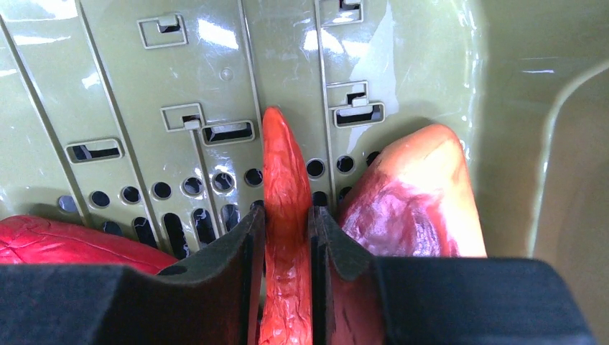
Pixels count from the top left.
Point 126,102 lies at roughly 5 inches from the camera.
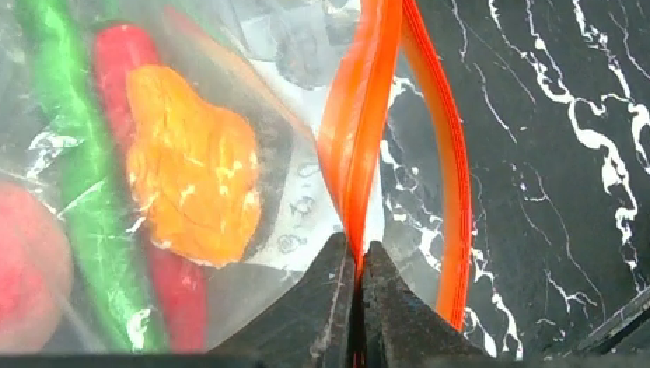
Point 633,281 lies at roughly 15 inches from the camera.
